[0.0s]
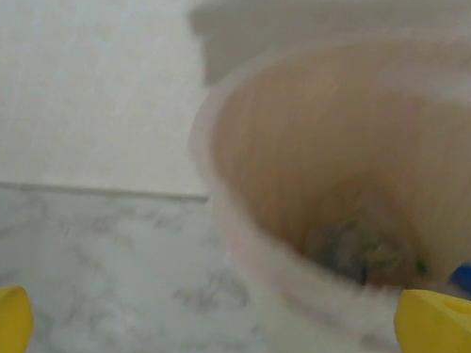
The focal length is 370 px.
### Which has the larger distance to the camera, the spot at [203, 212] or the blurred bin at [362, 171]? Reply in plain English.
The spot at [203, 212].

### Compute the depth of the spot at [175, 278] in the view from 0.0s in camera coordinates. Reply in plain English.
It's about 52.0 cm away.

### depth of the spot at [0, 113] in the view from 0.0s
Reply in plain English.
Roughly 57.4 cm.

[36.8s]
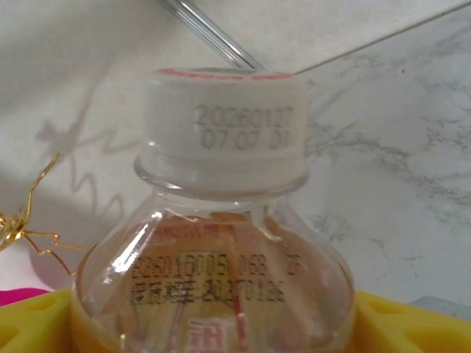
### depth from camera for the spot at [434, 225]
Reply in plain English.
Roughly 35.4 cm.

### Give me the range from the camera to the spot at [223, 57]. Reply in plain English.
That's 84.8 cm.

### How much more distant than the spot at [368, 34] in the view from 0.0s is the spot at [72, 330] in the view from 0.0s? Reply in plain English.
by 13.5 cm

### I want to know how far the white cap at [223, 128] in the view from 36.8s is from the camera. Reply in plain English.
It's 7.3 cm away.

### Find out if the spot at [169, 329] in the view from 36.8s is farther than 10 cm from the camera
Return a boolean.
False

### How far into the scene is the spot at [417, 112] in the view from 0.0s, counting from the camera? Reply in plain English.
Depth: 36.1 cm.

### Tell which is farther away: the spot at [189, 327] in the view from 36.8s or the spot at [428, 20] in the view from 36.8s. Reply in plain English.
Looks like the spot at [428, 20] in the view from 36.8s.

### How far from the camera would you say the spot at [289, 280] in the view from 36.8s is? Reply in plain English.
7.5 cm or so.

